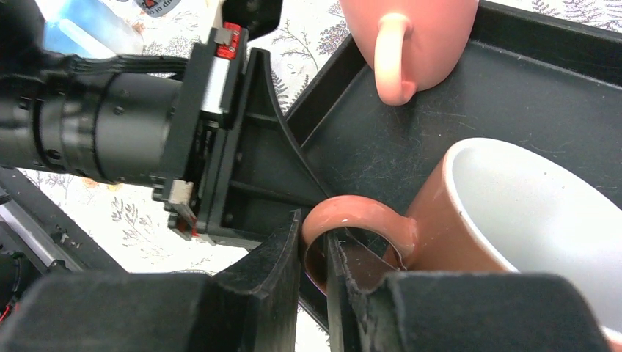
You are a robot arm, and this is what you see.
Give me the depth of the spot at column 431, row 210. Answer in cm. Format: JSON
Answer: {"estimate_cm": 11.1}
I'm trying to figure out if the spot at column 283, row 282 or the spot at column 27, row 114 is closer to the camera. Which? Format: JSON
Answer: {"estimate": "spot at column 283, row 282"}
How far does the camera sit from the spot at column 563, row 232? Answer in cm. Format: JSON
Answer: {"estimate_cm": 13.1}
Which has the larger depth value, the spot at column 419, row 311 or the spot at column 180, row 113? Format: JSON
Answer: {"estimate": "spot at column 180, row 113"}
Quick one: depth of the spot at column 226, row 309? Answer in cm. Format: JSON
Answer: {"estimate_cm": 4.1}
